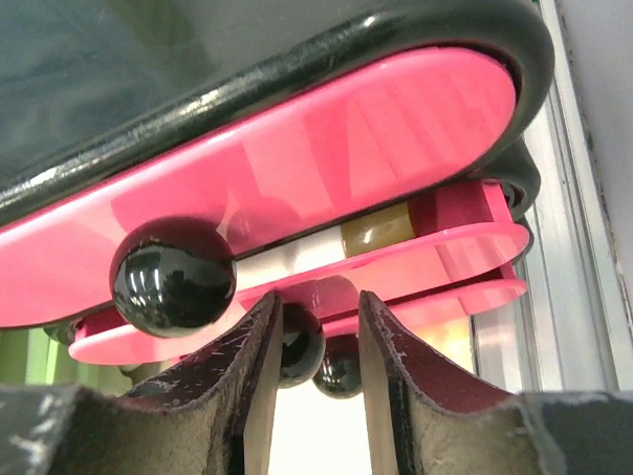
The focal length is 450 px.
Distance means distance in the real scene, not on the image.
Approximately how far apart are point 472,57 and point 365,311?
72mm

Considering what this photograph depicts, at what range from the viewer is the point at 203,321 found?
0.369 feet

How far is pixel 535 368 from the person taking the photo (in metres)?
0.230

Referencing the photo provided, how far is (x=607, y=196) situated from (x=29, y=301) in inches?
11.69

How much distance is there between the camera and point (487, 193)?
0.439 feet

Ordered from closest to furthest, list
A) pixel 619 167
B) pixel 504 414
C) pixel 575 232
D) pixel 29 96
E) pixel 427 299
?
1. pixel 504 414
2. pixel 29 96
3. pixel 427 299
4. pixel 619 167
5. pixel 575 232

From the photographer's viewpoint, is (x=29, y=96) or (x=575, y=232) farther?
(x=575, y=232)

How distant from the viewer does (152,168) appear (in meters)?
0.095

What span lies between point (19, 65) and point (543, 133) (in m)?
0.288

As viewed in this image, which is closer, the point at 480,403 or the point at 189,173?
the point at 480,403

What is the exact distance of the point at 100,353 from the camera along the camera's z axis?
183 mm

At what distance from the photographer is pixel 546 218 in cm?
27.4

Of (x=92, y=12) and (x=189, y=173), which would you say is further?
(x=92, y=12)

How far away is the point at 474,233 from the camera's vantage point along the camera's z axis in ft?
0.429

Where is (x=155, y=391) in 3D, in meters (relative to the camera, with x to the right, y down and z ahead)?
(-0.026, 0.024, 0.073)

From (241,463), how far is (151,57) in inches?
3.31

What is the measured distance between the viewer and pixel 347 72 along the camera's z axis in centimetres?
8.3

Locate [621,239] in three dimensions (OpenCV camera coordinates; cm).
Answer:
(17.6, 0.1, 25.2)

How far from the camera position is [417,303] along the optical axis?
0.575 ft

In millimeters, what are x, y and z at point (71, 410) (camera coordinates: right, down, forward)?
(-18, 13, 34)

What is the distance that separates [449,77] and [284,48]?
0.103 feet

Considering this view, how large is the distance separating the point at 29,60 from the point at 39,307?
73 mm

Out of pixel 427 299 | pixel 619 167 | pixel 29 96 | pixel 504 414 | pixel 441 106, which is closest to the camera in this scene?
pixel 504 414
